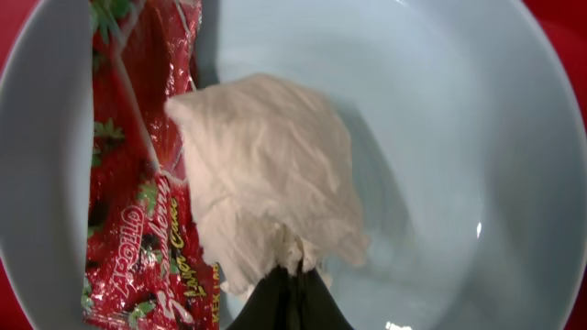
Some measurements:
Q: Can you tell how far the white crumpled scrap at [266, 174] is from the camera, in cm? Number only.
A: 7.9
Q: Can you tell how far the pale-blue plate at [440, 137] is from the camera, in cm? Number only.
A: 9.1
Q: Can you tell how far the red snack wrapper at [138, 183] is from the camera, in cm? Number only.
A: 10.6
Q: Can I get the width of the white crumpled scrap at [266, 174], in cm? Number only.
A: 4.8
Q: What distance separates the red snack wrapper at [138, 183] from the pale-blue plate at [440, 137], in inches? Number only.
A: 4.1
